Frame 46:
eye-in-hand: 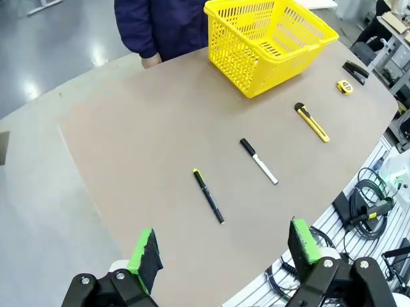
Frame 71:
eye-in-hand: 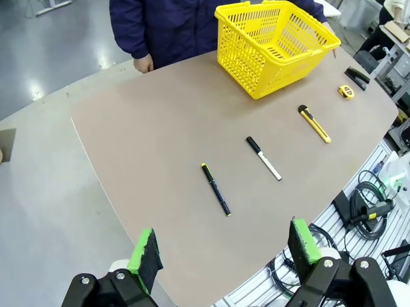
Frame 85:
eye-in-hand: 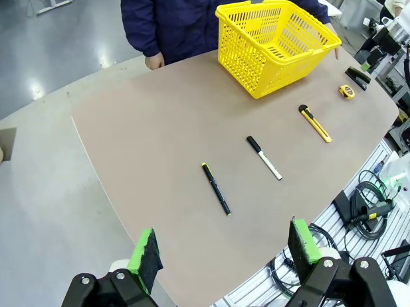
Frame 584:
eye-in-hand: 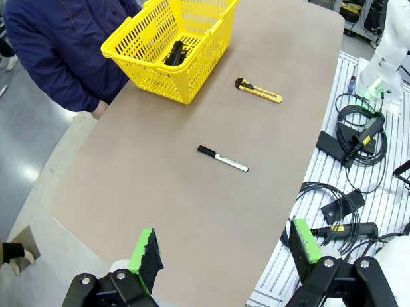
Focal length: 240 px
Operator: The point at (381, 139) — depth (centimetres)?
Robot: In camera coordinates, the point at (381, 139) has a depth of 70.9 centimetres.
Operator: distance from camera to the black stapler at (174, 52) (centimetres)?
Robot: Looking through the camera, the black stapler at (174, 52) is about 69.0 centimetres away.
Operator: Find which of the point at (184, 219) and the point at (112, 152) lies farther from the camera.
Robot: Given the point at (184, 219) and the point at (112, 152), the farther one from the lens is the point at (112, 152).
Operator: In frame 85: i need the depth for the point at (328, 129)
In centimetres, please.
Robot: The point at (328, 129) lies at roughly 68.9 centimetres from the camera.
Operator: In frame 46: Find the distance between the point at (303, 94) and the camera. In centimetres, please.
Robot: The camera sees the point at (303, 94) at a depth of 70.5 centimetres.
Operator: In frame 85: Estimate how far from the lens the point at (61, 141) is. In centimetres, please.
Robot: The distance from the camera to the point at (61, 141) is 141.6 centimetres.
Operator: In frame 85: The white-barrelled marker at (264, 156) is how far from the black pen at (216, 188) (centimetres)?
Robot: distance from the black pen at (216, 188) to the white-barrelled marker at (264, 156) is roughly 15.4 centimetres
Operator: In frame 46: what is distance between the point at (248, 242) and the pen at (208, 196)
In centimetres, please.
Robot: Between the point at (248, 242) and the pen at (208, 196), the distance is 13.3 centimetres.
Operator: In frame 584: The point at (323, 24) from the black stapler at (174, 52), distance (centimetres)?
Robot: Between the point at (323, 24) and the black stapler at (174, 52), the distance is 59.3 centimetres.
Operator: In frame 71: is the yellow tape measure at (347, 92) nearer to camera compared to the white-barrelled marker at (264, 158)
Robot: Nope
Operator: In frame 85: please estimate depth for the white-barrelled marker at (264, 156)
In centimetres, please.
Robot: By my estimate, the white-barrelled marker at (264, 156) is 59.2 centimetres from the camera.
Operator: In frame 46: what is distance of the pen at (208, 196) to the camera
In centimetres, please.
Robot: By my estimate, the pen at (208, 196) is 50.5 centimetres from the camera.
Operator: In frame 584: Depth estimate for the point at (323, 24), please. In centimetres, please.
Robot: The point at (323, 24) lies at roughly 76.7 centimetres from the camera.
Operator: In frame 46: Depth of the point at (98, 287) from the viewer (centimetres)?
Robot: The estimated depth of the point at (98, 287) from the camera is 8.8 centimetres.
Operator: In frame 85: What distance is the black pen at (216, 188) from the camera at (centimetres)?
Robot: Measured from the camera, the black pen at (216, 188) is 53.1 centimetres away.
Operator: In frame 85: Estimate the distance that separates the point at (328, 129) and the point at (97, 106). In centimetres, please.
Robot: The vector from the point at (328, 129) to the point at (97, 106) has a length of 68.4 centimetres.
